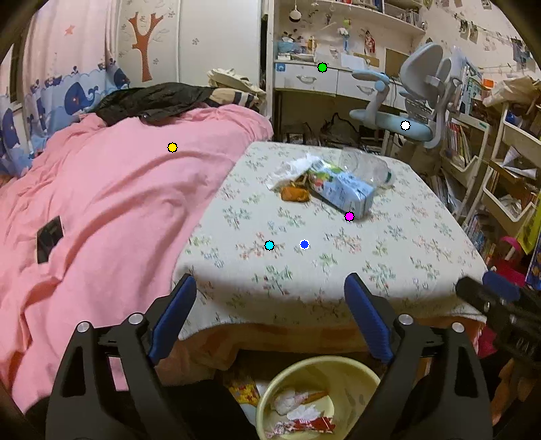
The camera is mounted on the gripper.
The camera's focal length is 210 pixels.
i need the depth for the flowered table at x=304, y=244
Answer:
About 26.4 cm
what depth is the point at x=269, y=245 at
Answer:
About 26.1 cm
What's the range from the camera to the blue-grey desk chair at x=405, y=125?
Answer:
About 66.6 cm
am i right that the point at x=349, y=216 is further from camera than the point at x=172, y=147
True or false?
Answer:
False
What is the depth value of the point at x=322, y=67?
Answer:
About 105.0 cm
